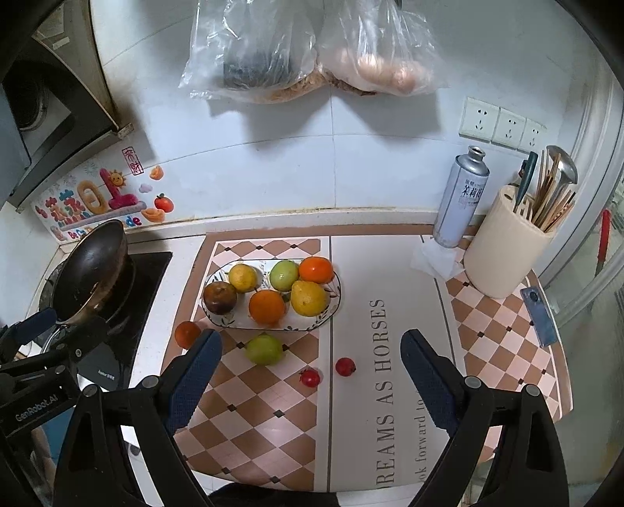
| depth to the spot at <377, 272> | 0.491 metres |
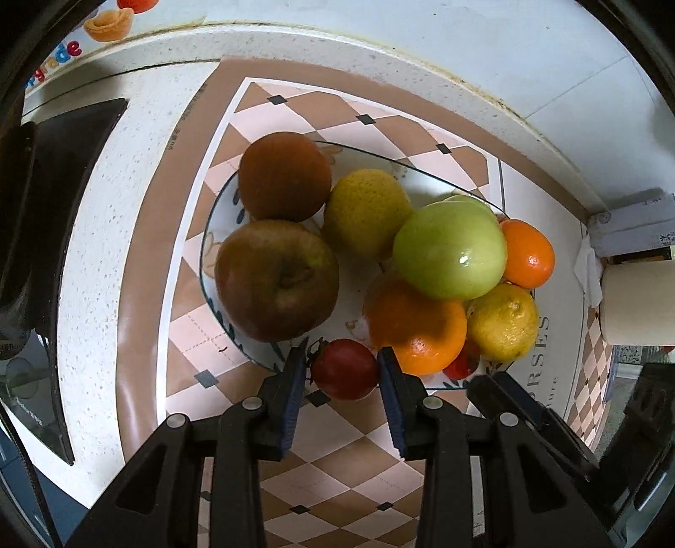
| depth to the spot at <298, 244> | 0.117 metres |
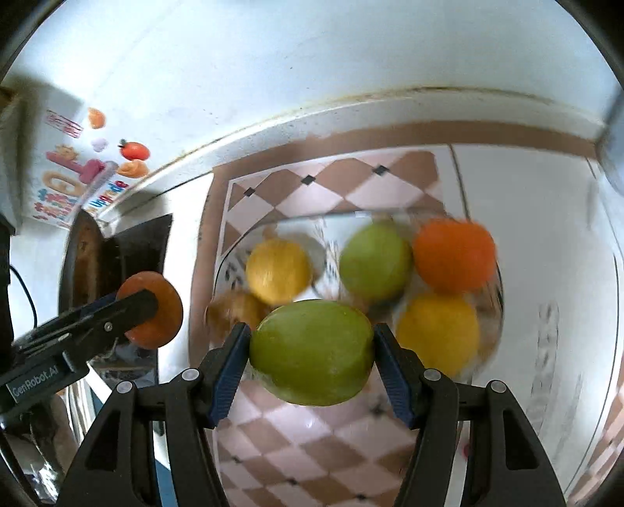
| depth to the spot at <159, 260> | 0.345 metres |
